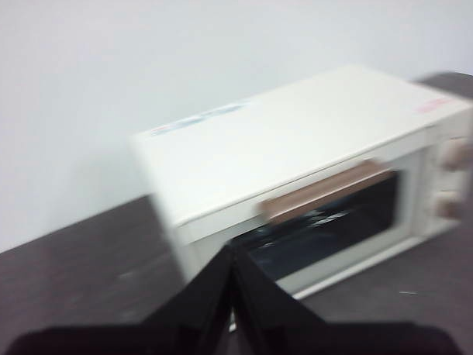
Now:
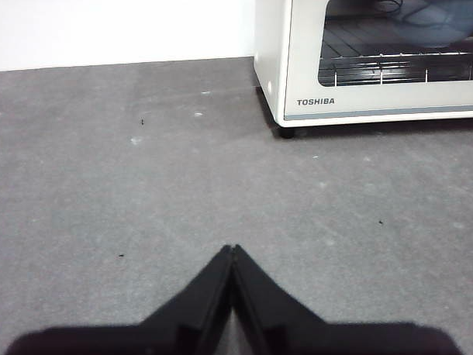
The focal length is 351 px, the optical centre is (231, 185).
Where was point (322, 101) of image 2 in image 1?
hidden
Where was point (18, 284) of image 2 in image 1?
out of view
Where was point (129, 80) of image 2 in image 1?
[39, 278]
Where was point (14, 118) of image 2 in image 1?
out of view
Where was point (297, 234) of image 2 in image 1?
out of view
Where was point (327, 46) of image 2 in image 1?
hidden
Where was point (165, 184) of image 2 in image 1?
out of view
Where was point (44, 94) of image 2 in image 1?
out of view
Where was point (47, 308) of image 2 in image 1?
out of view
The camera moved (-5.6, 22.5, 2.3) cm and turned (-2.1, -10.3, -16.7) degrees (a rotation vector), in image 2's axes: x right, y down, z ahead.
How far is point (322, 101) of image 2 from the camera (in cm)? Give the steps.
In image 1: hidden, so can't triangulate
Depth ≈ 38.1 cm
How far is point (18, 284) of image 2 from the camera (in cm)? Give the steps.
In image 1: out of view, so can't triangulate
Depth ≈ 25.6 cm
